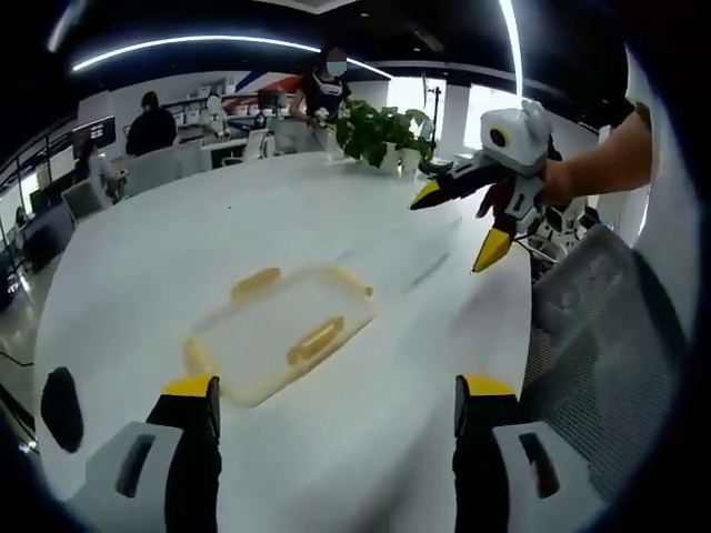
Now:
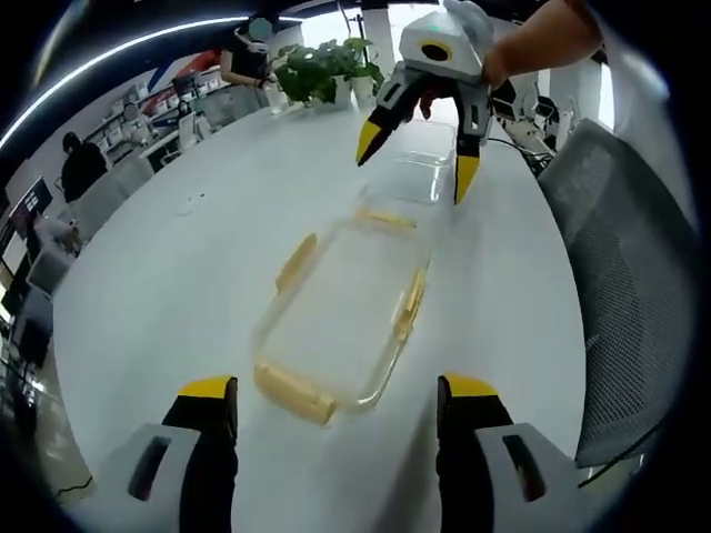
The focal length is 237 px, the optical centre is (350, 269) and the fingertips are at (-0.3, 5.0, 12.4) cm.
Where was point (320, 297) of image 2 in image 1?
[260, 317]
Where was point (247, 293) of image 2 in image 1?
[213, 293]
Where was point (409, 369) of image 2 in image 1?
[299, 394]
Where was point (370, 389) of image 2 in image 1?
[255, 395]
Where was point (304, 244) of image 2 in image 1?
[265, 273]
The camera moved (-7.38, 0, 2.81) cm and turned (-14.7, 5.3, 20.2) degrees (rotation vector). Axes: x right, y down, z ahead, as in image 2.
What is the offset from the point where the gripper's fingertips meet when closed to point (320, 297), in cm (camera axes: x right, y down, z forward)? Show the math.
Same point in image 1: (260, 317)
Lens distortion: small
Corrected for the turn = (260, 317) rotated by (14.7, -5.3, -20.2) degrees = (250, 289)
Parallax in x = 250 − 320 = -70 px
Pixels from centre = 250 − 350 = -100 px
Depth = (focal length × move right − pixels from centre × move ahead) ÷ parallax = (237 × (-7.38) − (-100) × 2.81) ÷ (-70) = (-1749.06 − (-281)) ÷ (-70) = -1468.06 ÷ (-70) = 21.0 cm
Right of the camera = (x − centre x) × depth ÷ focal length = (320 − 350) × 21.0 ÷ 237 = -2.7 cm
Down from the camera = (y − centre y) × depth ÷ focal length = (297 − 269) × 21.0 ÷ 237 = 2.5 cm
Offset = (right, down, depth) − fingertips = (-2.7, 2.5, 21.0) − (-0.3, 5.0, 12.4) = (-2.4, -2.5, 8.6) cm
Between the fingers? no
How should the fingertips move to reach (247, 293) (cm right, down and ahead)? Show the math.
Same point in image 1: (213, 293)
Lens distortion: too large to triangulate
Depth by eye ≈ 22.0 cm
Right of the camera ≈ -10.3 cm
Down from the camera ≈ 2.5 cm
Offset = (right, down, depth) − fingertips = (-10.3, 2.5, 22.0) − (-0.3, 5.0, 12.4) = (-10.0, -2.5, 9.6) cm
Between the fingers? no
